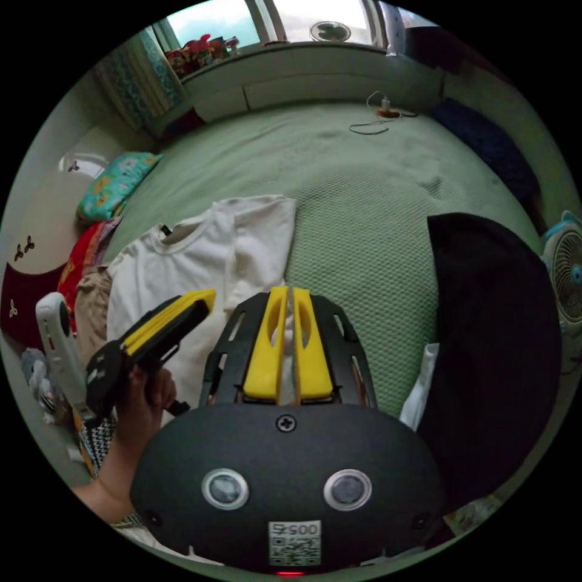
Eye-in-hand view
how far the surface at 410,180 from the surface at 296,201
Round it.
About 0.27 m.
Check which of the surface at 410,180 and the surface at 223,192 is farther from the camera.
The surface at 223,192.
How far off is the surface at 395,342 from whoever took this picture? Round it.
About 0.18 m.
How far is the surface at 177,272 from the surface at 190,208? Round it.
About 0.18 m.
Which is the far one, the surface at 177,272 or the surface at 268,284?
The surface at 177,272.
the depth at the surface at 296,201? Round it.
About 0.28 m.
